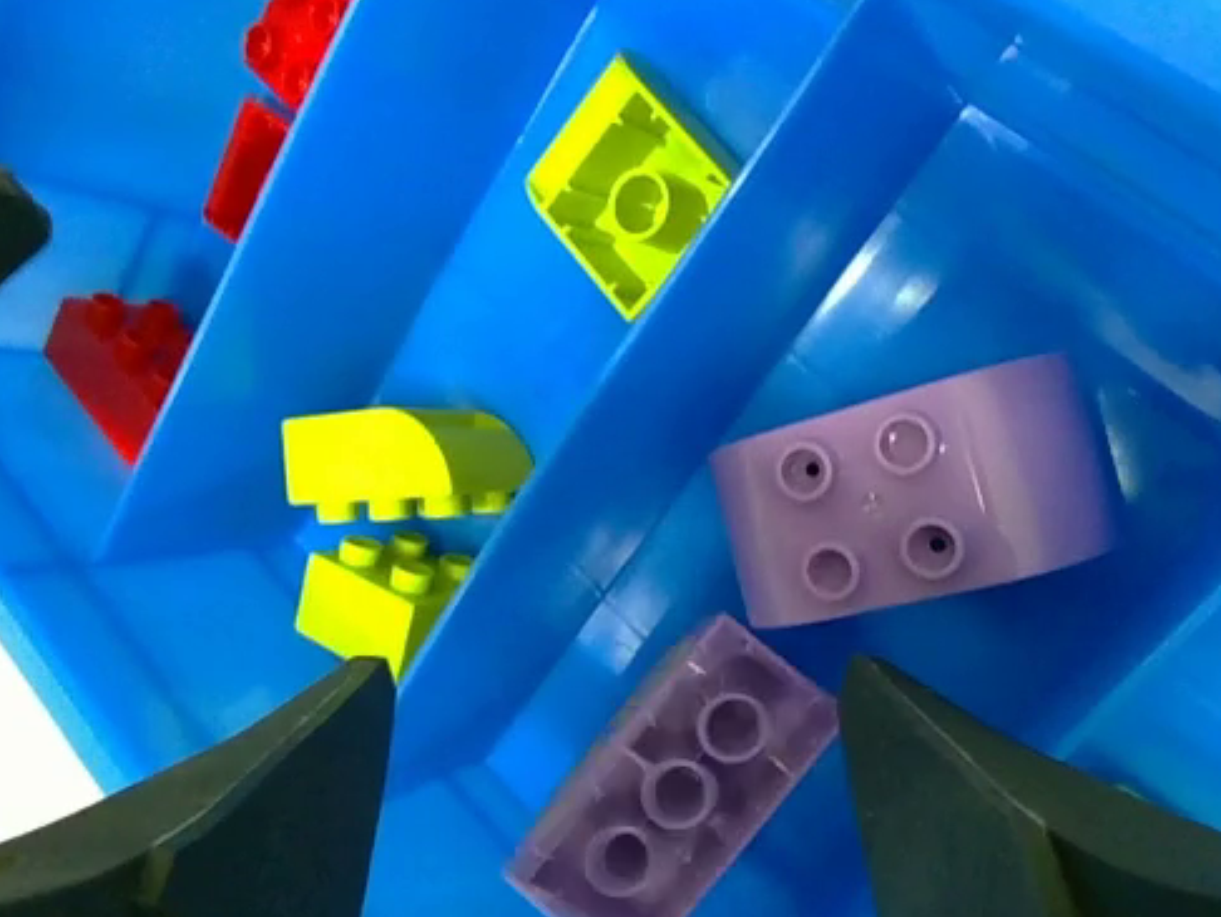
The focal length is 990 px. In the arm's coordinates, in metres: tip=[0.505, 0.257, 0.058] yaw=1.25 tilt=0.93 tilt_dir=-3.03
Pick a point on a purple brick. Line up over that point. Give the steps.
Purple brick: pixel (724, 727)
Going straight down, the gripper lands at: (690, 655)
Offset right in the picture ≈ 0.006 m
Offset up in the picture ≈ -0.012 m
Picture right, in the arm's axes = (cos(yaw), sin(yaw)) = (cos(1.25), sin(1.25)) = (0.315, 0.949)
Picture up, in the arm's axes = (-sin(yaw), cos(yaw)) = (-0.949, 0.315)
Move = offset right × picture right + offset up × picture up = 0.006 × (0.315, 0.949) + (-0.012) × (-0.949, 0.315) = (0.013, 0.002) m
New position = tip + move = (0.505, 0.257) + (0.013, 0.002) = (0.518, 0.259) m
Length of the move = √(0.013² + 0.002²) = 0.013 m
Already lined up (within 0.02 m)? 0.013 < 0.02, so yes
